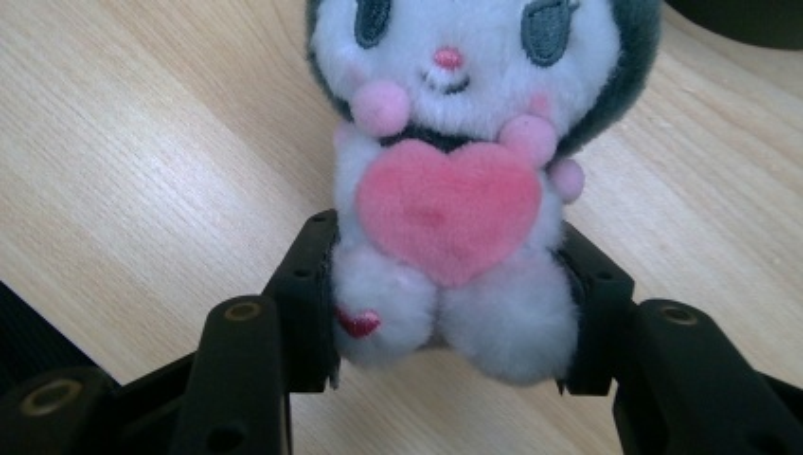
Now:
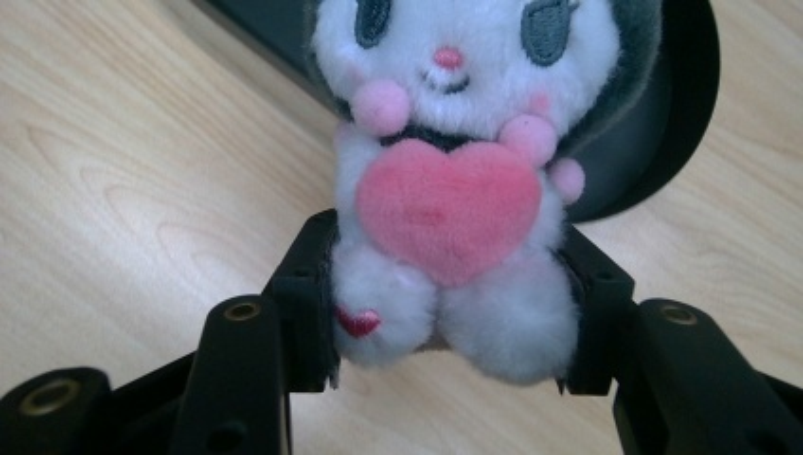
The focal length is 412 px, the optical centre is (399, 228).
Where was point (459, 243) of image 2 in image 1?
moved
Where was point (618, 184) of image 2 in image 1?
out of view
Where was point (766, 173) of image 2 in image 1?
out of view
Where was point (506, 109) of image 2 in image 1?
moved
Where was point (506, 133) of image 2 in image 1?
moved
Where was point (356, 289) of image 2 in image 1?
moved
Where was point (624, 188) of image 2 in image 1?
out of view
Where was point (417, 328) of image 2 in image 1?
moved
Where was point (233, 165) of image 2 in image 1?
out of view
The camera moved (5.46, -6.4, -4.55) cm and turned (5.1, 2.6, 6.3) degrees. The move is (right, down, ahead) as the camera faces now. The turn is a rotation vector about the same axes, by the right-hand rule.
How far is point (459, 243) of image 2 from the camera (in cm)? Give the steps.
Same point in image 1: it moved, so can't triangulate
Depth by eye ≈ 7.0 cm
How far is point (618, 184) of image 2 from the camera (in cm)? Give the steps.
Same point in image 1: out of view, so can't triangulate
Depth by eye ≈ 20.5 cm
